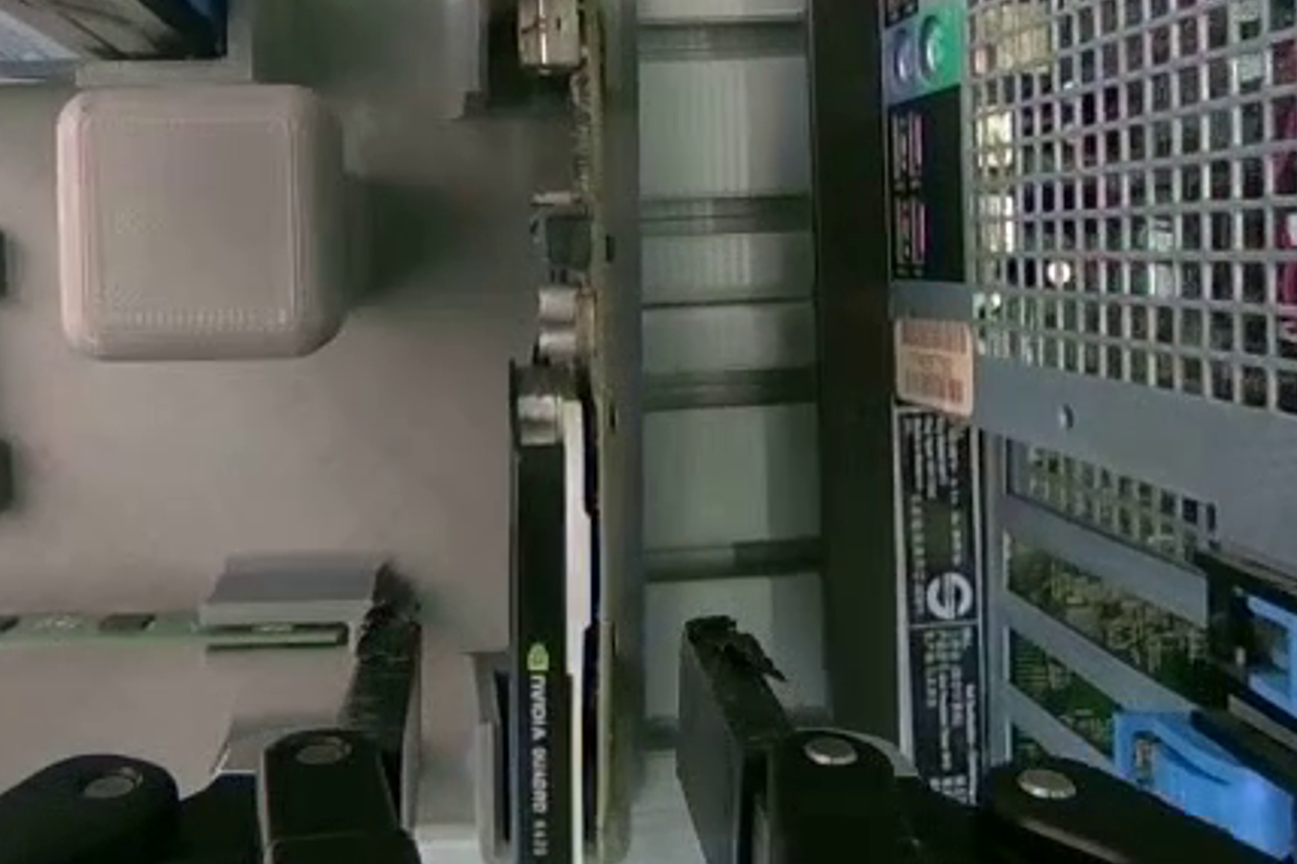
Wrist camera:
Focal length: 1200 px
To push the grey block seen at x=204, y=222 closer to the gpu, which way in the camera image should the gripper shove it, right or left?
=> Right.
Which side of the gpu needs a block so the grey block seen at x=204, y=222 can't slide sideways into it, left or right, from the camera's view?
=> Left.
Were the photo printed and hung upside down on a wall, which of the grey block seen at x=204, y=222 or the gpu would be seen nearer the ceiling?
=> The gpu.
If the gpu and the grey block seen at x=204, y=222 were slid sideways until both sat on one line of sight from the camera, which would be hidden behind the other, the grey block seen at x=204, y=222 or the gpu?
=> The gpu.
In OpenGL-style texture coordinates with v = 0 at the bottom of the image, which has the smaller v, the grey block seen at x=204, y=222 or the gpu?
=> The gpu.
